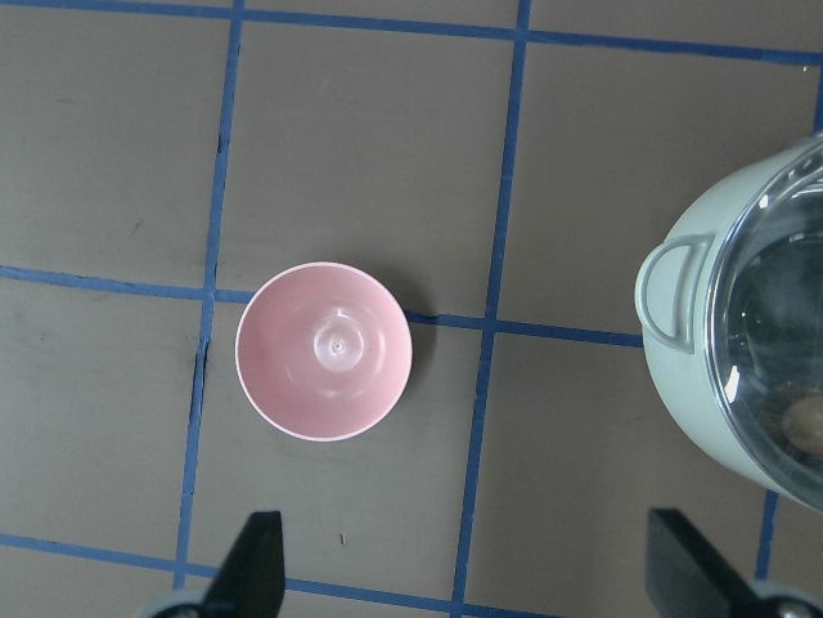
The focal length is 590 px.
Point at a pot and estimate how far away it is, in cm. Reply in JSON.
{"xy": [729, 290], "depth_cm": 35.5}
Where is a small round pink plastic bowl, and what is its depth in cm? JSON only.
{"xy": [324, 340], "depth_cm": 49.7}
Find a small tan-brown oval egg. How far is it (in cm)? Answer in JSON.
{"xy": [804, 415], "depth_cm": 42.1}
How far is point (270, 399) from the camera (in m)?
0.465
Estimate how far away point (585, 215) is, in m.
0.484
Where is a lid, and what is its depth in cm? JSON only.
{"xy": [764, 348], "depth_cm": 43.5}
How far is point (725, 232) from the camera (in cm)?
35.3
